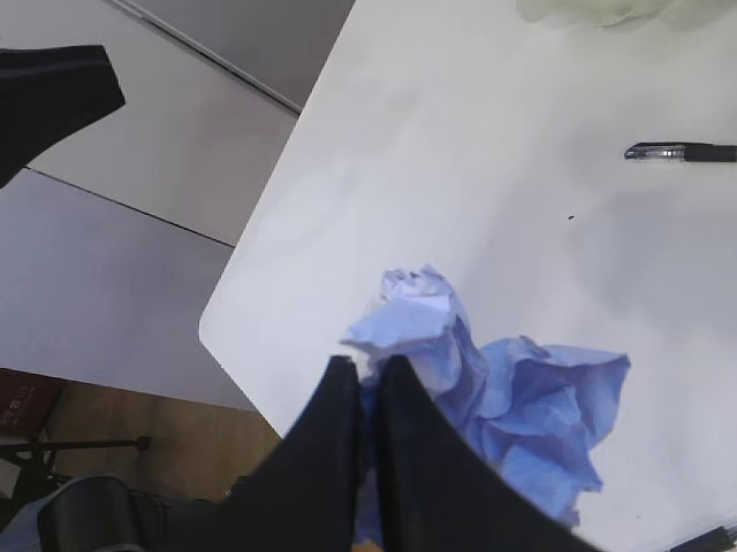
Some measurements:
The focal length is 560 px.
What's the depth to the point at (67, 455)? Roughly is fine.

303 centimetres

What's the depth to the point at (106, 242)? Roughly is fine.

138 centimetres

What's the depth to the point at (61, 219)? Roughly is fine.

131 centimetres

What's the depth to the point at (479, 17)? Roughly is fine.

57 centimetres

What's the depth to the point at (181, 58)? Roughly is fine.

117 centimetres

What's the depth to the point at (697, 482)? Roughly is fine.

31 centimetres

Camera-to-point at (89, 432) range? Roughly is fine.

301 centimetres

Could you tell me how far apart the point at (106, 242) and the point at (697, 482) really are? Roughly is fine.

136 centimetres

